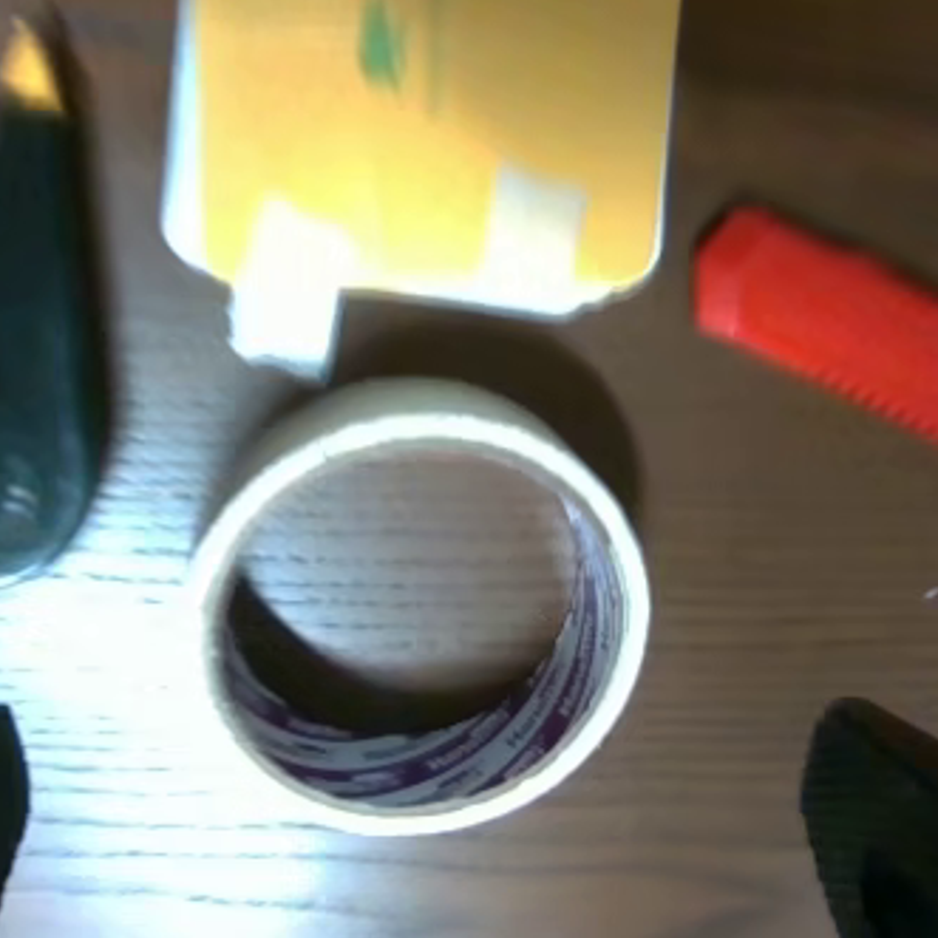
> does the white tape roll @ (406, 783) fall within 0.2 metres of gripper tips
Yes
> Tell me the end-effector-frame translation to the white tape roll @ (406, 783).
0.001 metres left, 0.076 metres down and 0.074 metres forward
